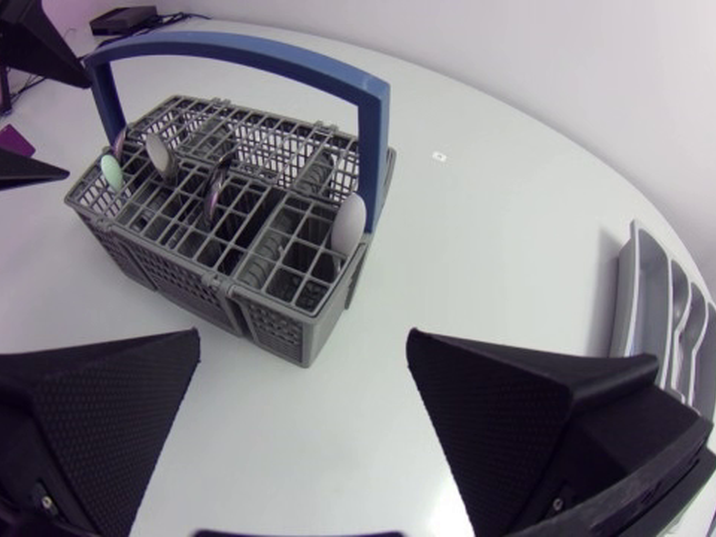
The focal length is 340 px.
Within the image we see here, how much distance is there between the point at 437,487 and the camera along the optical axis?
0.23 m

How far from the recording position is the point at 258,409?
0.808 ft

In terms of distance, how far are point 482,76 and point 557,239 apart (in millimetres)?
365

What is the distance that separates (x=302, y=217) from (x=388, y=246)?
6.25 inches

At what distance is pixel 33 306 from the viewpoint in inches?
9.51

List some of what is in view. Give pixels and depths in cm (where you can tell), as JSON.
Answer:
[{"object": "drawer organizer", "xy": [664, 305]}, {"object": "table", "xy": [498, 194], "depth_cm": 40.9}]

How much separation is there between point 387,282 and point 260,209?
0.16m

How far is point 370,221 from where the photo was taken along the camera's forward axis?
18.9cm

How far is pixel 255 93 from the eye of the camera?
46.2 cm

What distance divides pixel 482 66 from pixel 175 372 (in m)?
0.67

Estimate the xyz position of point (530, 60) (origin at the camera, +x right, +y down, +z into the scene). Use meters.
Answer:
(0.330, -0.364, 0.473)

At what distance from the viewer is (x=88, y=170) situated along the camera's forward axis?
0.19 meters

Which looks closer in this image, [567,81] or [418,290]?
[418,290]

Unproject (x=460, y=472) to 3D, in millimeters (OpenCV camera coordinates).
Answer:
(31, 58, 82)

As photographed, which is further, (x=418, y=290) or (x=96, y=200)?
(x=418, y=290)

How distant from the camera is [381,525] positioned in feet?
0.69

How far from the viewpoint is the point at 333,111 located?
45.4cm

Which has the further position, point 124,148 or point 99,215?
point 124,148
